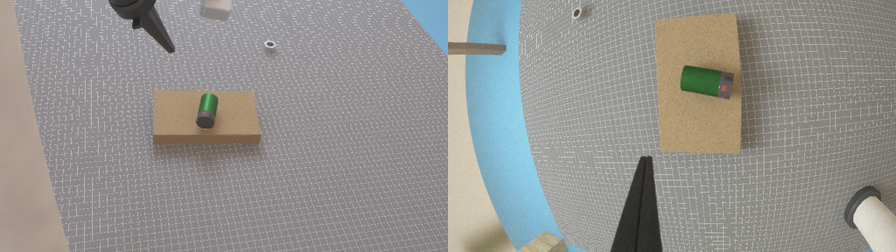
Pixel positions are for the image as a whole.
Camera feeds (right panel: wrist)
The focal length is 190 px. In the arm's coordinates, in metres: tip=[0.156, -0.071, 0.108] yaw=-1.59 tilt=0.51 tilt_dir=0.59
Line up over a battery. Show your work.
Battery: pixel (707, 82)
Where the gripper would land: (681, 130)
Gap right in the image ≈ 0.039 m
Gap up in the image ≈ 0.064 m
Image right, in the arm's axes = (cos(yaw), sin(yaw)) = (cos(-1.59), sin(-1.59)) = (-0.019, -1.000)
Image up, in the arm's axes = (-sin(yaw), cos(yaw)) = (1.000, -0.019)
Move = gap right · image right + gap up · image up = 0.039 · (-0.019, -1.000) + 0.064 · (1.000, -0.019) = (0.063, -0.040) m
Goal = tip + move = (0.156, -0.071) + (0.063, -0.040) = (0.219, -0.111) m
Distance to move = √(0.063² + (-0.040)²) = 0.075 m
Lined up to begin with (within 0.02 m)? 0.075 ≥ 0.02, so no
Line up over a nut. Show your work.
Nut: pixel (577, 12)
Where the gripper would land: (681, 130)
Gap right in the image ≈ -0.215 m
Gap up in the image ≈ 0.226 m
Image right, in the arm's axes = (cos(yaw), sin(yaw)) = (cos(-1.59), sin(-1.59)) = (-0.019, -1.000)
Image up, in the arm's axes = (-sin(yaw), cos(yaw)) = (1.000, -0.019)
Move = gap right · image right + gap up · image up = -0.215 · (-0.019, -1.000) + 0.226 · (1.000, -0.019) = (0.230, 0.211) m
Goal = tip + move = (0.156, -0.071) + (0.230, 0.211) = (0.386, 0.140) m
Distance to move = √(0.230² + 0.211²) = 0.312 m
Lined up to begin with (within 0.02 m)? 0.312 ≥ 0.02, so no
